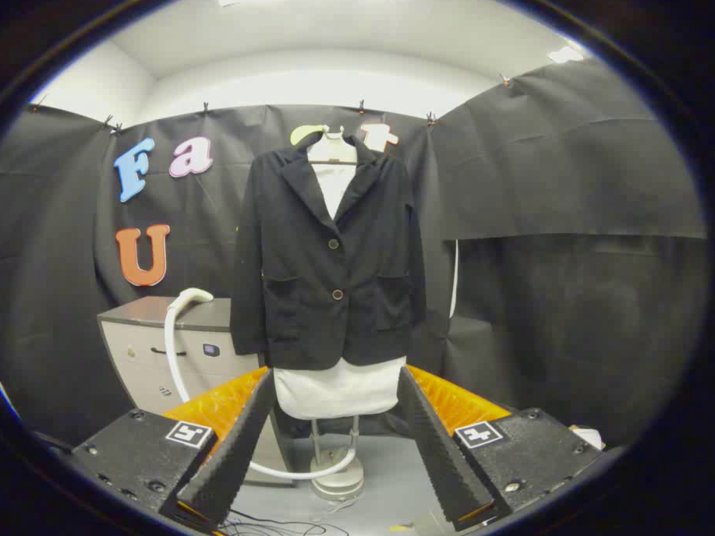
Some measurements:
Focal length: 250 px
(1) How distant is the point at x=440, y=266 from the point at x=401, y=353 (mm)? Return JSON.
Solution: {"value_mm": 681}
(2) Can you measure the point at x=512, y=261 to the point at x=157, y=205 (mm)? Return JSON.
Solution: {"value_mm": 1556}
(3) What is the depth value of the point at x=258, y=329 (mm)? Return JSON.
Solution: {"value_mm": 560}
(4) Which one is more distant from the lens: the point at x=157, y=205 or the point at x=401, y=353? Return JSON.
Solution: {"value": "point at x=157, y=205"}
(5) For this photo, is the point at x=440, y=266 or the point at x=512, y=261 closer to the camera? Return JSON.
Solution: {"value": "point at x=512, y=261"}
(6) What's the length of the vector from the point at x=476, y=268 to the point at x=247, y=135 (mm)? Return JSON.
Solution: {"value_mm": 1274}
